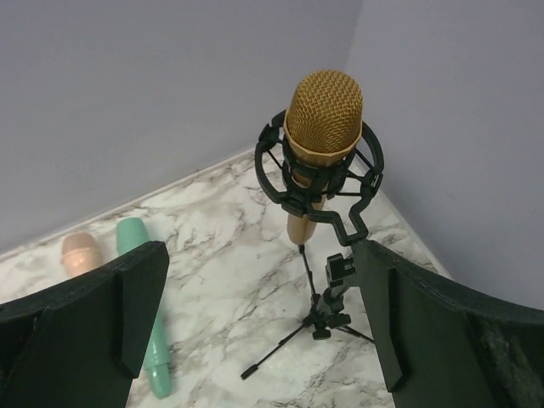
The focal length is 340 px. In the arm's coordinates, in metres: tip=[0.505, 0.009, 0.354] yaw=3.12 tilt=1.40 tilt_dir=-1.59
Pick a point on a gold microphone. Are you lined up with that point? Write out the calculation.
Gold microphone: pixel (324, 115)
Where the gripper would land if it went straight down: (269, 347)
Error right in the image: about 0.035 m
Error up in the image: about 0.081 m
Image right, in the arm's axes = (cos(yaw), sin(yaw)) = (cos(3.12), sin(3.12)) = (-1.000, 0.022)
Image up, in the arm's axes = (-sin(yaw), cos(yaw)) = (-0.022, -1.000)
Move = error right * image right + error up * image up = 0.035 * (-1.000, 0.022) + 0.081 * (-0.022, -1.000) = (-0.037, -0.080) m
Goal = tip + move = (0.505, 0.009) + (-0.037, -0.080) = (0.468, -0.071) m
Distance to move = sqrt((-0.037)^2 + (-0.080)^2) = 0.088 m
Lined up (within 0.02 m)? 0.088 >= 0.02, so no
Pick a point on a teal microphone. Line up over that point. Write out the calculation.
Teal microphone: pixel (133, 234)
Where the gripper would land if it went straight down: (269, 347)
Error right in the image: about -0.189 m
Error up in the image: about 0.143 m
Image right, in the arm's axes = (cos(yaw), sin(yaw)) = (cos(3.12), sin(3.12)) = (-1.000, 0.022)
Image up, in the arm's axes = (-sin(yaw), cos(yaw)) = (-0.022, -1.000)
Move = error right * image right + error up * image up = -0.189 * (-1.000, 0.022) + 0.143 * (-0.022, -1.000) = (0.186, -0.147) m
Goal = tip + move = (0.505, 0.009) + (0.186, -0.147) = (0.691, -0.138) m
Distance to move = sqrt(0.186^2 + (-0.147)^2) = 0.237 m
Lined up already (within 0.02 m)? 0.237 >= 0.02, so no
